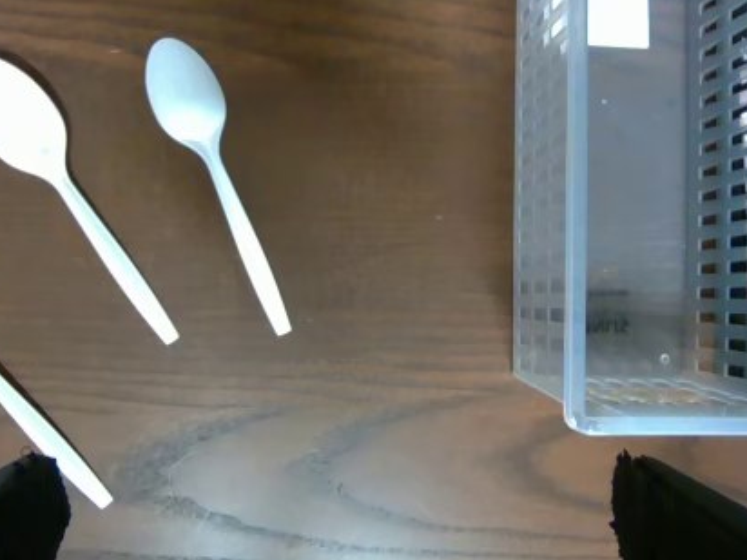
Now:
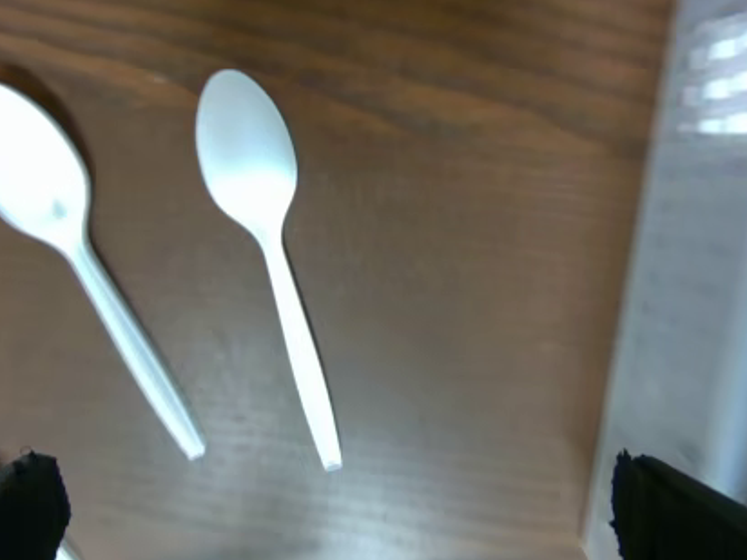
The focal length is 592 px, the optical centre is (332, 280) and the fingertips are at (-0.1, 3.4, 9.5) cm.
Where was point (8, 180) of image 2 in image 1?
[5, 133]
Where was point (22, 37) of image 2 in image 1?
[8, 31]
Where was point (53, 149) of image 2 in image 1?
[39, 104]
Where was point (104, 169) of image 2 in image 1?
[77, 120]
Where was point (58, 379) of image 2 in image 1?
[52, 291]
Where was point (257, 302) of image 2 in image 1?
[207, 208]
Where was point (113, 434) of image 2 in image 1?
[100, 335]
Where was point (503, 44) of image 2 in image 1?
[363, 0]
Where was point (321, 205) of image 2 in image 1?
[246, 127]
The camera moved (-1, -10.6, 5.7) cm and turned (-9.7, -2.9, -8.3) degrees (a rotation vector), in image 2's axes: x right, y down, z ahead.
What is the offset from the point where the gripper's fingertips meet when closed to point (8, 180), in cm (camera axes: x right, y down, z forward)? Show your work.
In image 1: (5, 133)
Lens distortion: small
Corrected for the turn = (5, 133) rotated by (9.7, 2.9, 8.3) degrees = (56, -20)
Shift in y = -20 − 180 = -200 px
Pixels from centre = -20 − 280 = -300 px
Depth = (focal length × move down − pixels from centre × move ahead) ÷ shift = (592 × (-10.6) − (-300) × 5.7) ÷ (-200) = (-6275.2 − (-1710)) ÷ (-200) = -4565.2 ÷ (-200) = 22.8 cm
Right of the camera ≈ -12.6 cm
Down from the camera ≈ -3.9 cm
From the fingertips = (right, down, depth) − fingertips = (-12.6, -3.9, 22.8) − (-0.1, 3.4, 9.5) = (-12.5, -7.3, 13.3) cm
Between the fingers? no
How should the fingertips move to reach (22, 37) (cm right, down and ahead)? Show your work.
In image 1: (8, 31)
Lens distortion: small
Corrected for the turn = (8, 31) rotated by (9.7, 2.9, 8.3) degrees = (66, -136)
Shift in y = -136 − 37 = -173 px
Pixels from centre = -136 − 280 = -416 px
Depth = (focal length × move down − pixels from centre × move ahead) ÷ shift = (592 × (-10.6) − (-416) × 5.7) ÷ (-173) = (-6275.2 − (-2371.2)) ÷ (-173) = -3904 ÷ (-173) = 22.6 cm
Right of the camera ≈ -12.0 cm
Down from the camera ≈ -9.4 cm
From the fingertips = (right, down, depth) − fingertips = (-12.0, -9.4, 22.6) − (-0.1, 3.4, 9.5) = (-11.9, -12.8, 13.1) cm
Between the fingers? no
